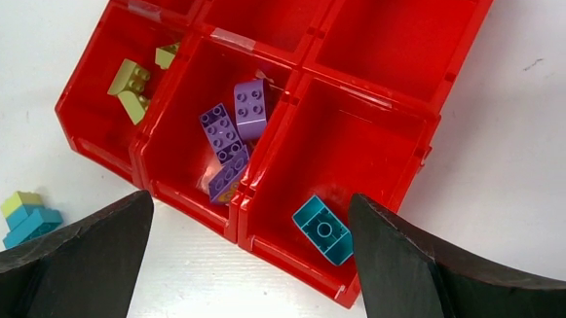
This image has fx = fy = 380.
After a horizontal flip of the picture, would the small teal brick at (43, 220) sit further to the left or right than the purple lego at (250, 112)?
a) right
b) left
a) right
Scanning the image from right to left, would you reach the small teal brick at (43, 220) before or after the gripper?
a) before
b) after
b) after
